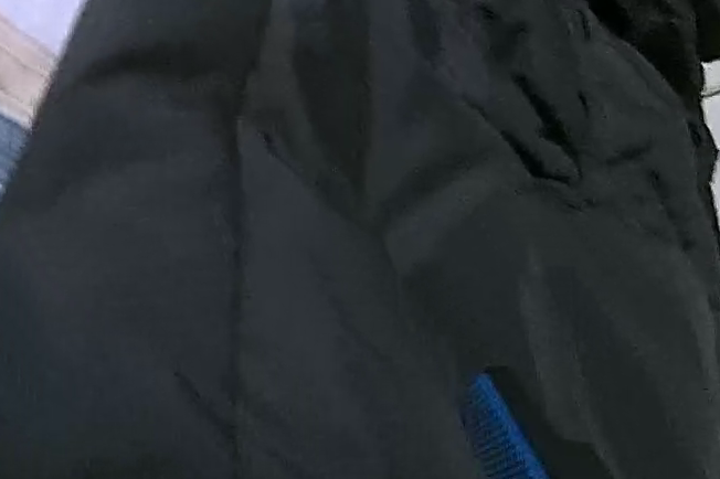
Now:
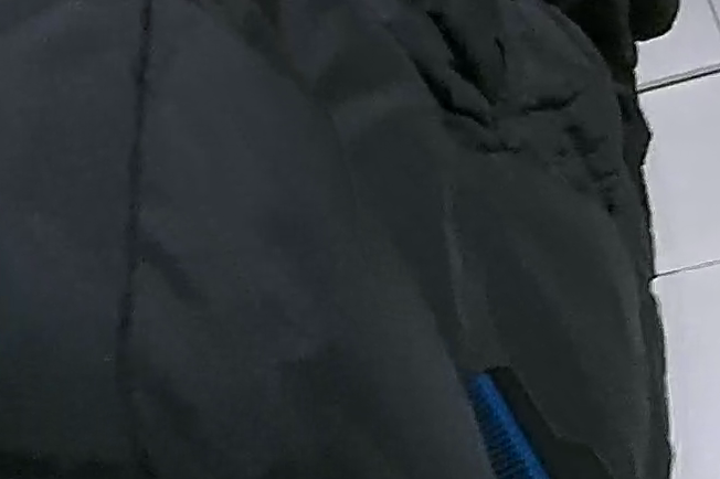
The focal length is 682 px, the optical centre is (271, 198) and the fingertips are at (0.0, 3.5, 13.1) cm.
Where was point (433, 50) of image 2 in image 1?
[521, 119]
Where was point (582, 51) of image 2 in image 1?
[657, 94]
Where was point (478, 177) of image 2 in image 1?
[565, 237]
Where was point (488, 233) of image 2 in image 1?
[580, 289]
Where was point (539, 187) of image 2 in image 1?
[621, 237]
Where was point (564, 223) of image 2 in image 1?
[644, 269]
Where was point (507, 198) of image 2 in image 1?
[592, 253]
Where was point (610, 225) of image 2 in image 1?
[686, 263]
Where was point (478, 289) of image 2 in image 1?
[573, 345]
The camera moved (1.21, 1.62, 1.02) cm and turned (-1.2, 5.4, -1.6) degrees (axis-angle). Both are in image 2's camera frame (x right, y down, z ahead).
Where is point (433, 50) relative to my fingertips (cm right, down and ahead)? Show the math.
In image 1: (521, 119)
Lens distortion: small
Without the rotation = (521, 119) rotated by (1.2, -5.4, 1.6) degrees = (453, 113)
Shift in y = 113 - 50 = 63 px
Pixels from centre = 113 - 198 = -85 px
Depth = (focal length · move down - pixels from centre · move ahead) / shift = (682 · 1.62 - (-85) · 1.02) / 63 = (1104.84 - (-86.7)) / 63 = 1191.54 / 63 = 18.9 cm
Right of the camera ≈ 4.7 cm
Down from the camera ≈ -4.3 cm
From the fingertips = (right, down, depth) - fingertips = (4.7, -4.3, 18.9) - (0.0, 3.5, 13.1) = (4.7, -7.8, 5.8) cm
Is that point where the fingertips would close? no
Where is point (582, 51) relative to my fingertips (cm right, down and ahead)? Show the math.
In image 1: (657, 94)
Lens distortion: large, but it has little effect on this depth
Without the rotation = (657, 94) rotated by (1.2, -5.4, 1.6) degrees = (580, 94)
Shift in y = 94 - 51 = 43 px
Pixels from centre = 94 - 198 = -104 px
Depth = (focal length · move down - pixels from centre · move ahead) / shift = (682 · 1.62 - (-104) · 1.02) / 43 = (1104.84 - (-106.08)) / 43 = 1210.92 / 43 = 28.2 cm
Right of the camera ≈ 14.2 cm
Down from the camera ≈ -6.7 cm
From the fingertips = (right, down, depth) - fingertips = (14.2, -6.7, 28.2) - (0.0, 3.5, 13.1) = (14.2, -10.2, 15.1) cm
Is that point where the fingertips would close? no
